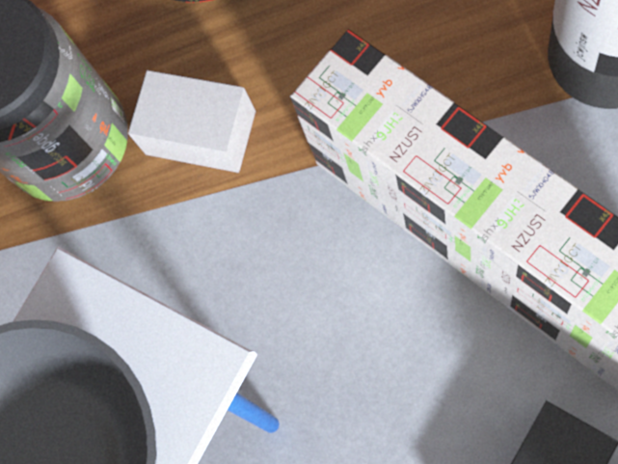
Which is more close to camera, the block at pixel (193, 121) or the jar at pixel (19, 94)?
Answer:
The nearer one is the jar.
Which is farther out, the surface at (420, 243) or the box at pixel (490, 210)?
Answer:
The surface at (420, 243) is the farther one.
From where this photo was taken, how far away is the surface at (44, 155)? A rough figure will do.
Answer:
Looks like 20 inches.
Is the surface at (31, 313) nearer to the camera than the surface at (99, 264), or the other way round?
Answer:
That's the surface at (31, 313).
From the viewpoint of this shot, is the surface at (596, 242) under 7 inches away? (Y/N)
Answer:
N
